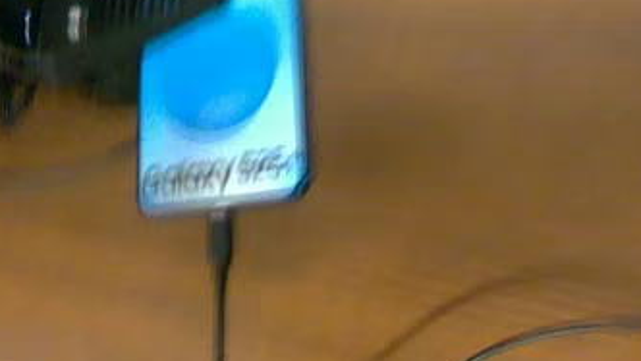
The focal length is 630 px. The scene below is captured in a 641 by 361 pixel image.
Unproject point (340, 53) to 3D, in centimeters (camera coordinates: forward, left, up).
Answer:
(57.4, -1.9, 11.6)

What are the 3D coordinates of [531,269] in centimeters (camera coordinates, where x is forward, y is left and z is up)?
(41.9, -14.1, -5.9)

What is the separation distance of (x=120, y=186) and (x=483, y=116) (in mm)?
323

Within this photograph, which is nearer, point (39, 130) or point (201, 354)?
point (201, 354)

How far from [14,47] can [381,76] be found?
0.347 m

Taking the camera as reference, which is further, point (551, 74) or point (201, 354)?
point (551, 74)

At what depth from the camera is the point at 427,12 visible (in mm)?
567

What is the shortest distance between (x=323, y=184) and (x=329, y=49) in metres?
0.146

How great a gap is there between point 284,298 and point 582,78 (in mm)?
284

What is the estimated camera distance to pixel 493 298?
417 millimetres

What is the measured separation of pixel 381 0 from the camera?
592 millimetres

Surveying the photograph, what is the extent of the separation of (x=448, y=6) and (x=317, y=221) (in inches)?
9.24

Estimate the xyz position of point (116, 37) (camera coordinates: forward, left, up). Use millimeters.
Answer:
(241, 79, 55)

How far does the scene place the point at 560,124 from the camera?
0.469m

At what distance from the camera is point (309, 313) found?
45.0cm

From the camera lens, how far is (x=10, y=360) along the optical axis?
504 millimetres

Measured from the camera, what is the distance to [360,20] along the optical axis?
0.588 m

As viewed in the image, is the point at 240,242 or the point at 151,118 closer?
the point at 151,118

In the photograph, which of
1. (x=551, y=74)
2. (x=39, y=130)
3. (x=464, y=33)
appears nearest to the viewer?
(x=551, y=74)

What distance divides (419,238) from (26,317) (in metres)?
0.334

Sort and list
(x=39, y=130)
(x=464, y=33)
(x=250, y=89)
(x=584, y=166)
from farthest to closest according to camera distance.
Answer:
(x=39, y=130) > (x=464, y=33) > (x=584, y=166) > (x=250, y=89)

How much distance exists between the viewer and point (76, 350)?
0.490 m

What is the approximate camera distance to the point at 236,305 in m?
0.470
